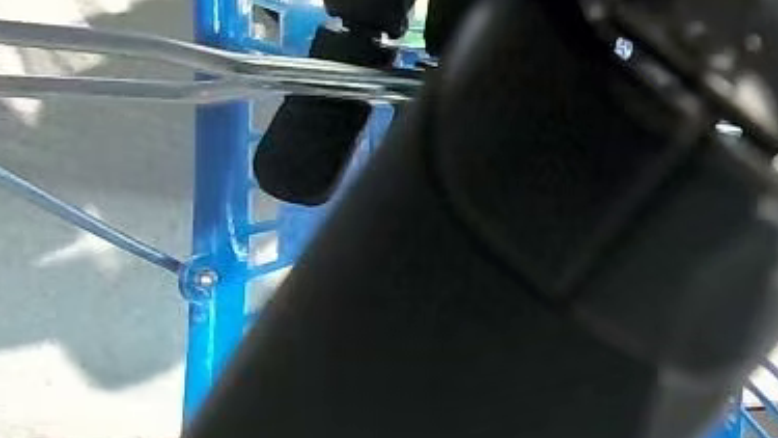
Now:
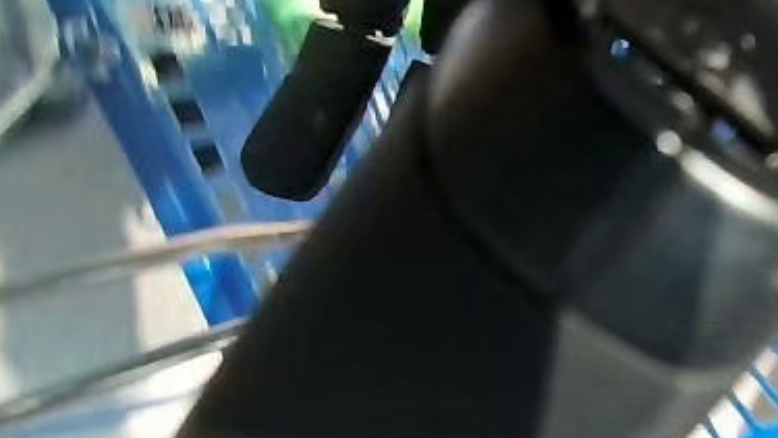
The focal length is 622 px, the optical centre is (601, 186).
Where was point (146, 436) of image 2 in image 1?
hidden
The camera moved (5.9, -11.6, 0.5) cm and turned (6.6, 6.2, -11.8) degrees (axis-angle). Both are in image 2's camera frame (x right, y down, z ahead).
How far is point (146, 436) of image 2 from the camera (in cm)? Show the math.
Match in image 1: hidden, so can't triangulate
Depth by eye ≈ 50.1 cm
